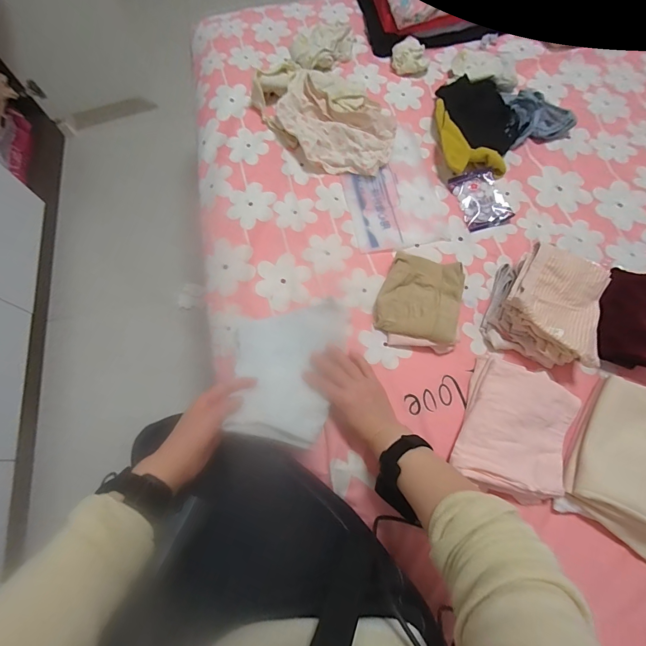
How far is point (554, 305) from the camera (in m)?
0.473
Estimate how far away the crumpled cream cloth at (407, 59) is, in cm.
70.0
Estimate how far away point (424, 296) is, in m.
0.524
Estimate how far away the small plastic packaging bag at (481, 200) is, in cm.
61.1
